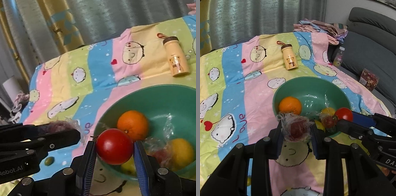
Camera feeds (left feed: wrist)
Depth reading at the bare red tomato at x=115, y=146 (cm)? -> 11.0
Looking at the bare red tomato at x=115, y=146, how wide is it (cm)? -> 3.1
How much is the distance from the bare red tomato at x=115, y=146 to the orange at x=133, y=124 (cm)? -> 15.6
